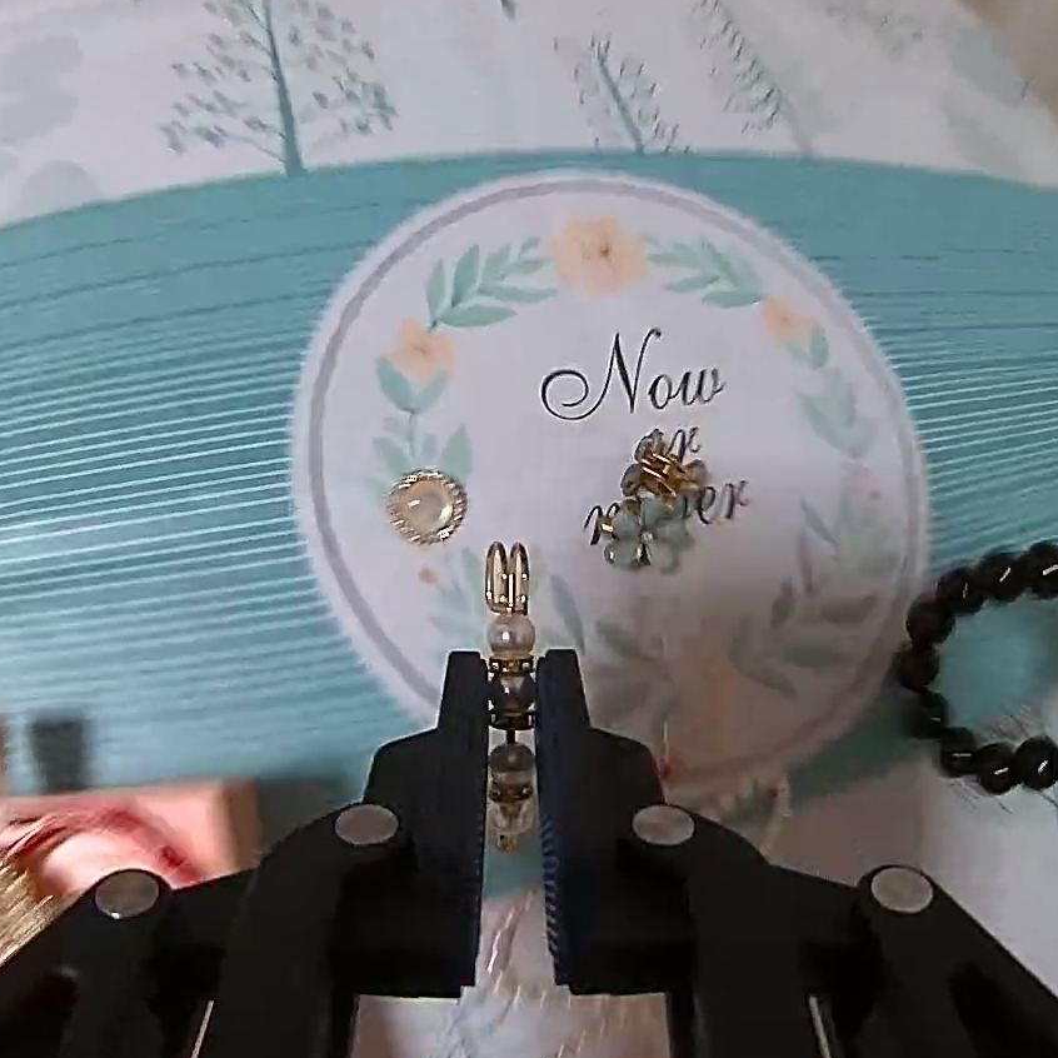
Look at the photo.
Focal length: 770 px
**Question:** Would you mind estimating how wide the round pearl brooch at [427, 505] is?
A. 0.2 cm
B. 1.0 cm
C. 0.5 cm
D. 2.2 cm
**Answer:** D. 2.2 cm

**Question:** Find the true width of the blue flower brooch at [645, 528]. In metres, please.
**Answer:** 0.023 m

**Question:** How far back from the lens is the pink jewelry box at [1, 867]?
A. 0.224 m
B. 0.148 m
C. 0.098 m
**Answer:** B. 0.148 m

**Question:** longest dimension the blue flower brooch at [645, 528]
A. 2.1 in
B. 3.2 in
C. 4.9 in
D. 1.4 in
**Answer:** D. 1.4 in

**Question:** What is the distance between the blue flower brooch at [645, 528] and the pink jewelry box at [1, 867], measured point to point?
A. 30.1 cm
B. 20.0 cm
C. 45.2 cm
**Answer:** B. 20.0 cm

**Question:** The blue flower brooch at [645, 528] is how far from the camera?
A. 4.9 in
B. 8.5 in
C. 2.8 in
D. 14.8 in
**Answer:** B. 8.5 in

